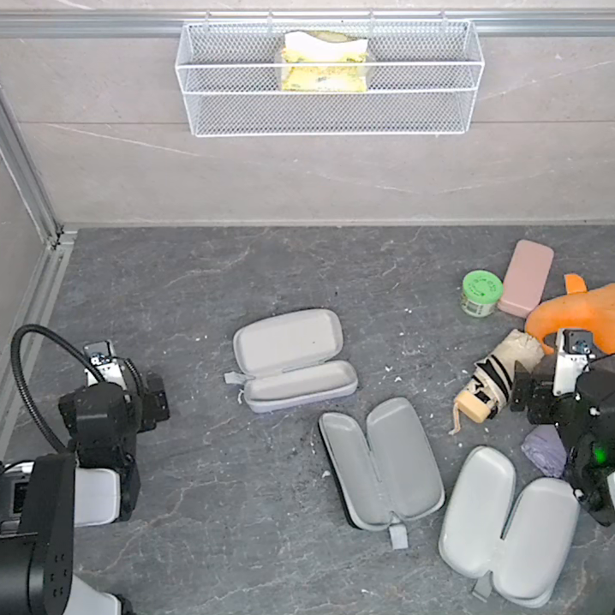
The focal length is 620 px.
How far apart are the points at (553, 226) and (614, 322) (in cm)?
29.0
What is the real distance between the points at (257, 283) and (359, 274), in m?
0.189
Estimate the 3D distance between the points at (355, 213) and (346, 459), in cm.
52.3
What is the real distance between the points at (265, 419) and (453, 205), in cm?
56.4
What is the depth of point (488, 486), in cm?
89.3
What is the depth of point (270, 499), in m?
0.890
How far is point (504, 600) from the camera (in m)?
0.797
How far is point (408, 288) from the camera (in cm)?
113.9
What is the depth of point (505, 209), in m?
1.245
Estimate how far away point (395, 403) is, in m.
0.949
